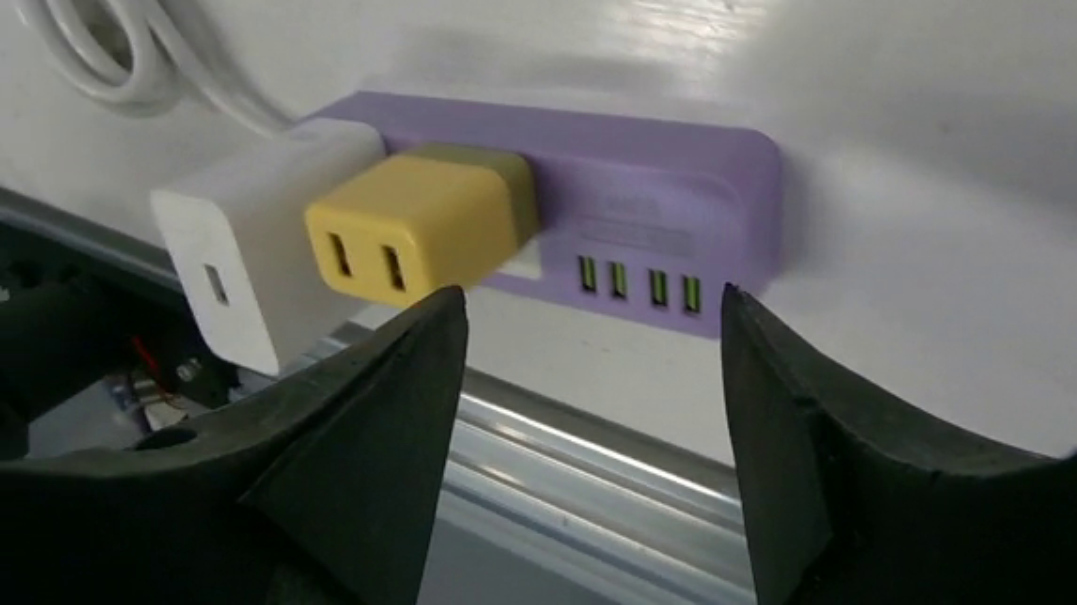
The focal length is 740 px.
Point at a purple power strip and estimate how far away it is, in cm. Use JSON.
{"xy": [641, 194], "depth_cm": 18.8}
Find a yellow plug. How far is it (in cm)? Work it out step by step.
Pixel: (433, 218)
Edge pixels: (316, 255), (532, 190)
Size in pixels = sqrt((532 - 316)^2 + (255 - 190)^2) = 226 px
Actual size ≈ 5.6 cm
Distance from the camera = focal length * actual size / size in pixels = 740 * 5.6 / 226 = 18.3 cm
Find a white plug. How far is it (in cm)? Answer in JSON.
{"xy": [232, 218], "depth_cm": 17.9}
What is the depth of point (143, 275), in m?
0.379
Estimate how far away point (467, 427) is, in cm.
31.9
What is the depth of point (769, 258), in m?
0.202
